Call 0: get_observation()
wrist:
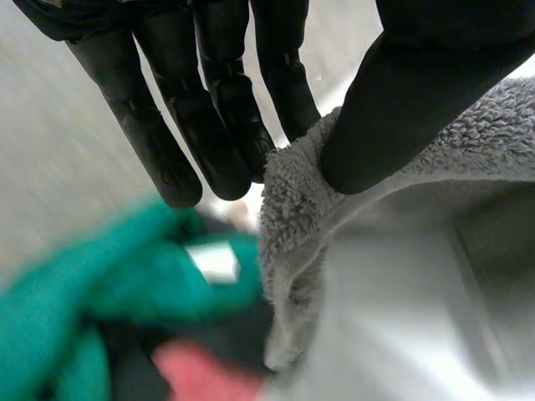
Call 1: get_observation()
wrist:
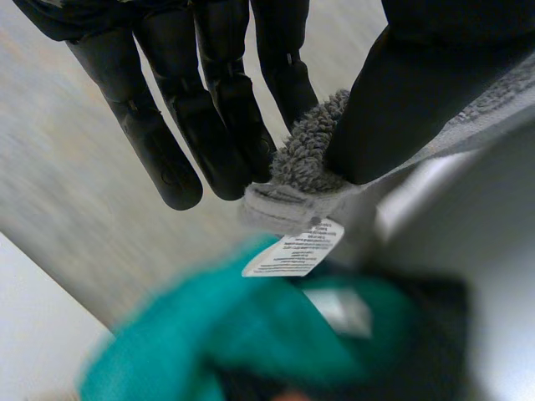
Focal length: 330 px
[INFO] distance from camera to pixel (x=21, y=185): 21.1 inches
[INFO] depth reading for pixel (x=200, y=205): 22.9 inches
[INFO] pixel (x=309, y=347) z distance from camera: 8.4 inches
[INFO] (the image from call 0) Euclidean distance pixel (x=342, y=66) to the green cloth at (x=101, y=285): 26.8 inches
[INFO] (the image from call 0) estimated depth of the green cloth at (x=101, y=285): 9.6 inches
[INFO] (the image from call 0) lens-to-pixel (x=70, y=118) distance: 20.7 inches
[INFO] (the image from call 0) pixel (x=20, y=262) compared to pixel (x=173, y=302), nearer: pixel (x=173, y=302)
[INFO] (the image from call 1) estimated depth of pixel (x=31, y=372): 16.9 inches
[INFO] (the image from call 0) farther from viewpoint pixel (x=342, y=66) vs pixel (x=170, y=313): pixel (x=342, y=66)
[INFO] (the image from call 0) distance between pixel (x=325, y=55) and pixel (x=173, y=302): 25.4 inches
